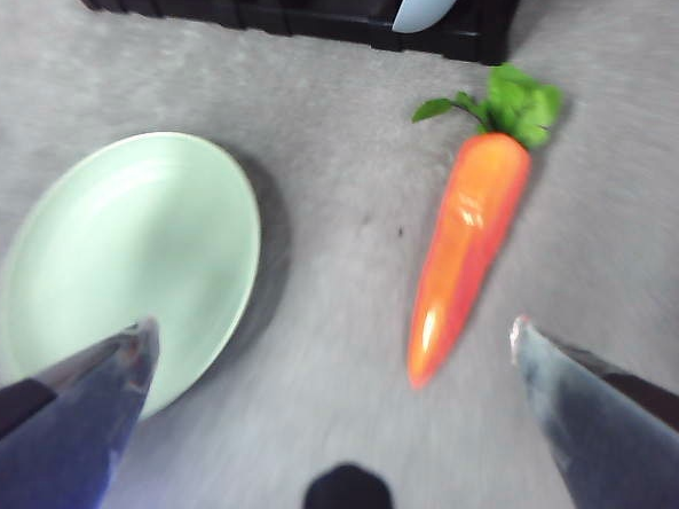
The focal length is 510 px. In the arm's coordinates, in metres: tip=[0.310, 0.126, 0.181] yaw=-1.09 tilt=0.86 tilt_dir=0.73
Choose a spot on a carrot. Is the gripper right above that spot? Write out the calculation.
Carrot: at (468, 245)
Spot straight below the gripper: (419, 411)
Gap right in the picture: about 0.035 m
Gap up in the picture: about 0.078 m
Picture right, in the arm's axes = (cos(yaw), sin(yaw)) = (cos(-1.09), sin(-1.09)) = (0.462, -0.887)
Picture up, in the arm's axes = (-sin(yaw), cos(yaw)) = (0.887, 0.462)
Move = gap right * picture right + gap up * picture up = 0.035 * (0.462, -0.887) + 0.078 * (0.887, 0.462) = (0.085, 0.005) m
New position = tip + move = (0.310, 0.126) + (0.085, 0.005) = (0.395, 0.131) m
Distance to move = sqrt(0.085^2 + 0.005^2) = 0.085 m
Lined up (within 0.02 m)? 0.085 >= 0.02, so no
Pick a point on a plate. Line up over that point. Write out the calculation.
Plate: at (125, 245)
Spot straight below the gripper: (419, 411)
Gap right in the picture: about -0.206 m
Gap up in the picture: about 0.118 m
Picture right, in the arm's axes = (cos(yaw), sin(yaw)) = (cos(-1.09), sin(-1.09)) = (0.462, -0.887)
Picture up, in the arm's axes = (-sin(yaw), cos(yaw)) = (0.887, 0.462)
Move = gap right * picture right + gap up * picture up = -0.206 * (0.462, -0.887) + 0.118 * (0.887, 0.462) = (0.009, 0.237) m
New position = tip + move = (0.310, 0.126) + (0.009, 0.237) = (0.319, 0.363) m
Distance to move = sqrt(0.009^2 + 0.237^2) = 0.237 m
Lined up before the move (within 0.02 m)? 0.237 >= 0.02, so no
